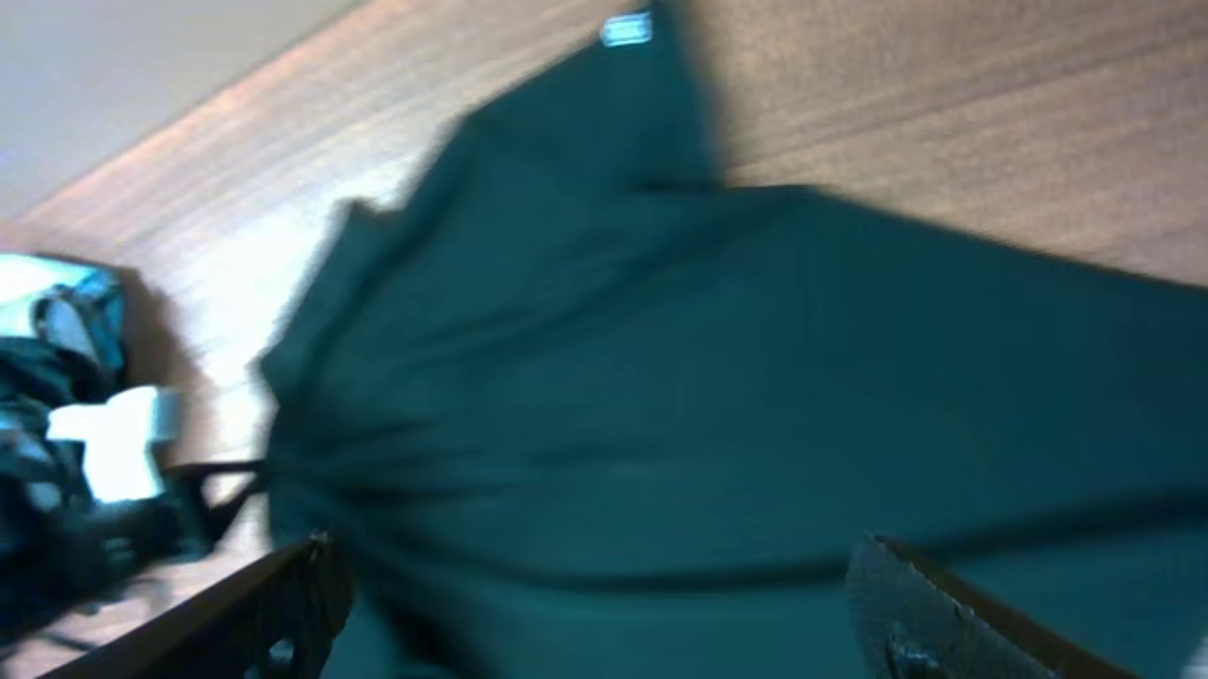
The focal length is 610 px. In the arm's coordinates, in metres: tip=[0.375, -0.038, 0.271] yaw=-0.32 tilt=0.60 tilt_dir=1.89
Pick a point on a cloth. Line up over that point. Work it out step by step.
Cloth: at (638, 376)
Spot straight below the gripper: (782, 420)
Error right in the image ≈ -0.086 m
Error up in the image ≈ 0.024 m
Image right, in the arm's axes = (cos(yaw), sin(yaw)) = (cos(-0.32), sin(-0.32)) = (0.949, -0.315)
Image up, in the arm's axes = (-sin(yaw), cos(yaw)) = (0.315, 0.949)
Move = error right × image right + error up × image up = -0.086 × (0.949, -0.315) + 0.024 × (0.315, 0.949) = (-0.074, 0.050) m
New position = tip + move = (0.375, -0.038) + (-0.074, 0.050) = (0.301, 0.012) m
Distance to move = √((-0.074)² + 0.050²) = 0.089 m
Lined up to begin with (within 0.02 m)? 0.089 ≥ 0.02, so no
